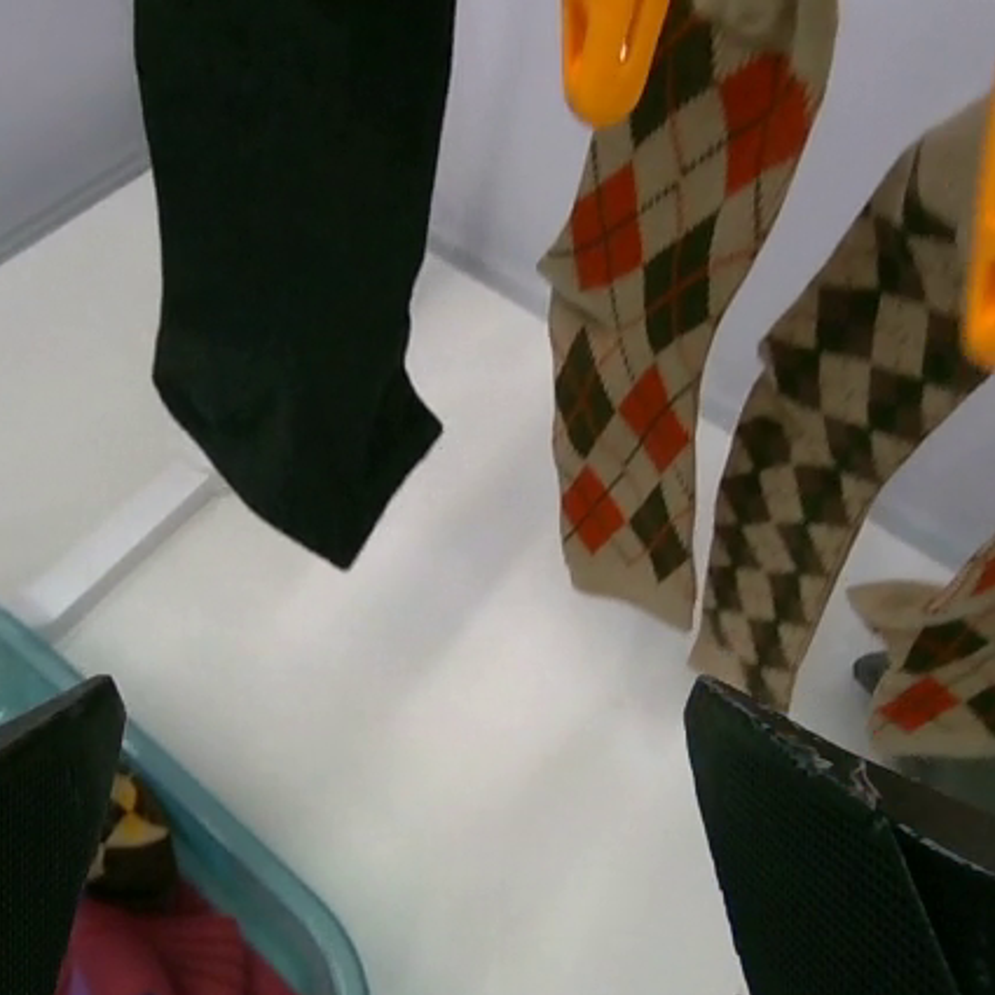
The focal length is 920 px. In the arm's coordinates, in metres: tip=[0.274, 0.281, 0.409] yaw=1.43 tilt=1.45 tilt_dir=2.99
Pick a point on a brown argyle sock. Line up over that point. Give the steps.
Brown argyle sock: at (134, 872)
Going straight down, the gripper lands at: (351, 989)
Offset right in the picture ≈ -0.110 m
Offset up in the picture ≈ 0.058 m
Picture right, in the arm's axes = (cos(yaw), sin(yaw)) = (cos(1.43), sin(1.43)) = (0.140, 0.990)
Picture up, in the arm's axes = (-sin(yaw), cos(yaw)) = (-0.990, 0.140)
Move = offset right · picture right + offset up · picture up = -0.110 · (0.140, 0.990) + 0.058 · (-0.990, 0.140) = (-0.073, -0.101) m
Target = tip + move = (0.274, 0.281) + (-0.073, -0.101) = (0.201, 0.180) m
Length of the move = √((-0.073)² + (-0.101)²) = 0.125 m
Lined up before the move (within 0.02 m)? 0.125 ≥ 0.02, so no
